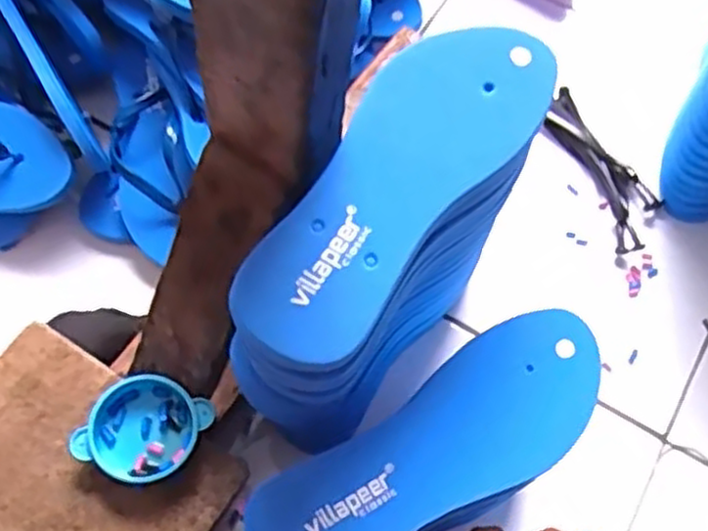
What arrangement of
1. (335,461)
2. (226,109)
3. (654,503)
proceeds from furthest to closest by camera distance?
(654,503), (335,461), (226,109)

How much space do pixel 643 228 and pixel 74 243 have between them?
21.03 inches

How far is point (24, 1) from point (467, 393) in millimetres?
539

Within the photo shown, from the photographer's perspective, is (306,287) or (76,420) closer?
(306,287)

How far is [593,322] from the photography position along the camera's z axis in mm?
670

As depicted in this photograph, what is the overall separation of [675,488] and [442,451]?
27.1cm

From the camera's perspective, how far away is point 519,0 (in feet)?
2.714

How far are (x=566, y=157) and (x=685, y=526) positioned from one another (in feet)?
1.151

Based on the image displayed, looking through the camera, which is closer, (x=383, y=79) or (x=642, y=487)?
(x=383, y=79)

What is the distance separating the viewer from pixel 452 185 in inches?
15.79

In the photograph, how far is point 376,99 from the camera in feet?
1.388

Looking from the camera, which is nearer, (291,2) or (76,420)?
(291,2)

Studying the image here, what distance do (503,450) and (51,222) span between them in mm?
460

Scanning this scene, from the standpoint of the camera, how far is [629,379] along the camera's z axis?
25.61 inches

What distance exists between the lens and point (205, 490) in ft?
1.716

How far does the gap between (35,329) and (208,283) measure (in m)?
0.157

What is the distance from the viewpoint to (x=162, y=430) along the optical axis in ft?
1.746

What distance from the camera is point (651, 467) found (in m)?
0.619

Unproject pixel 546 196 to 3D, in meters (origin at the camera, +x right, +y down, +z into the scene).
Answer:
(0.186, -0.067, 0.717)

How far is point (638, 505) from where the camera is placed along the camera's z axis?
1.988 ft

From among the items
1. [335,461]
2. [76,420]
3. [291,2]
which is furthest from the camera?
[76,420]

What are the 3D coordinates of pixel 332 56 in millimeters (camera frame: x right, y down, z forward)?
(-9, -93, 332)

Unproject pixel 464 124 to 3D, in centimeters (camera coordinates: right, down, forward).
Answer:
(6.3, -7.9, 41.8)
